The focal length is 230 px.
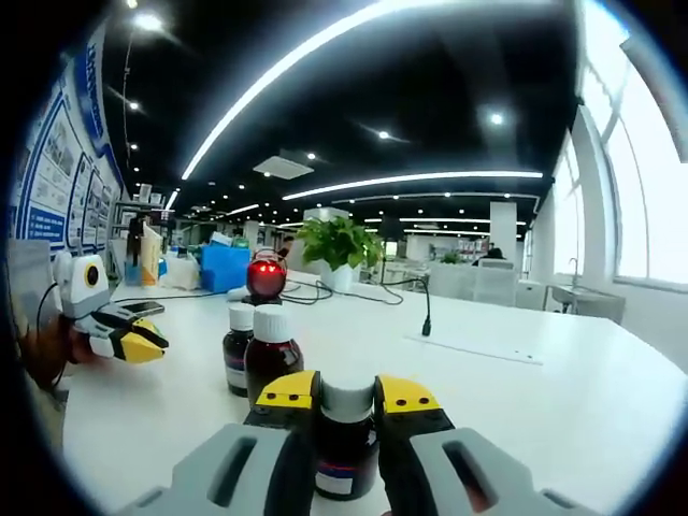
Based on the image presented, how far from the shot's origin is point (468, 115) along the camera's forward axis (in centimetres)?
222.7

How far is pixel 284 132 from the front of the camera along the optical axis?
3.04 m

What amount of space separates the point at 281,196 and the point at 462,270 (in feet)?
16.94

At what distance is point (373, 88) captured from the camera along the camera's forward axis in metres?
2.08

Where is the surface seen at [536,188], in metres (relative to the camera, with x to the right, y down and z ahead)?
(3.798, -1.598, 3.413)

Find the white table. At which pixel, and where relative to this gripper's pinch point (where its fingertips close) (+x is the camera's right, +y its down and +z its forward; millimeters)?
[516, 398], offset (194, 114, 69)

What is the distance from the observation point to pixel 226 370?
19.9 centimetres

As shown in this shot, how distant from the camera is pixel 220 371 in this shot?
9.28 inches

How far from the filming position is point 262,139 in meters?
3.17

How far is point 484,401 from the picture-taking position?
206mm

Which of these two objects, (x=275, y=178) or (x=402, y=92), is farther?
(x=275, y=178)

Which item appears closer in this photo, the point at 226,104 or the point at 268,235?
the point at 226,104

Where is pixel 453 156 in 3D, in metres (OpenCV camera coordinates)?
(1.628, -1.808, 3.216)

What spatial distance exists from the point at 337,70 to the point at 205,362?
277.6cm

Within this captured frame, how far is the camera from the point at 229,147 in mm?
3331

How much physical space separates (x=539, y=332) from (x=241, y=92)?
3.44 metres

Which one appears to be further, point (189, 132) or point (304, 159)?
point (304, 159)

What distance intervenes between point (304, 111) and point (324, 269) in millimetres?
2731

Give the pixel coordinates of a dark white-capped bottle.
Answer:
[346, 435]
